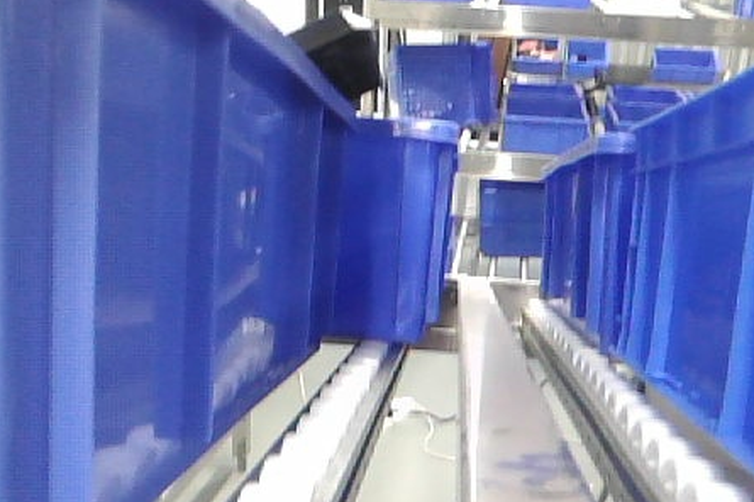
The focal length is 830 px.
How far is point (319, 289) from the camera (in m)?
0.570
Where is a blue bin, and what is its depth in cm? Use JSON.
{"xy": [400, 161], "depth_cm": 63.7}
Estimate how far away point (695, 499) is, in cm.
32.5
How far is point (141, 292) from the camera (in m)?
0.253
